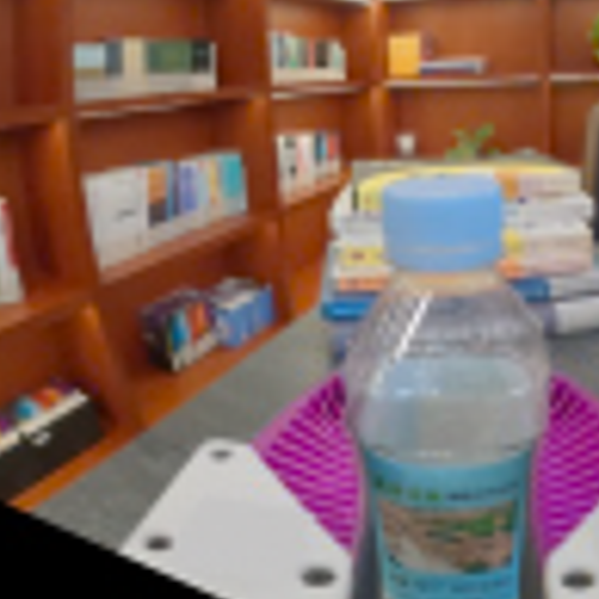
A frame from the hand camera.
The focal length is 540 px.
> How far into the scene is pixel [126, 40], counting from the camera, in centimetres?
147.9 centimetres.
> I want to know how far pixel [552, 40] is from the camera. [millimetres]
2031 millimetres.
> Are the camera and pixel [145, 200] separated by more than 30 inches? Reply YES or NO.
YES.
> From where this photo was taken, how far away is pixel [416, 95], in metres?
2.518 metres.
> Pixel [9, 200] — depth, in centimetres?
140.6 centimetres.
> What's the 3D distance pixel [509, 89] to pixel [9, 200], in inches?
85.7 inches.
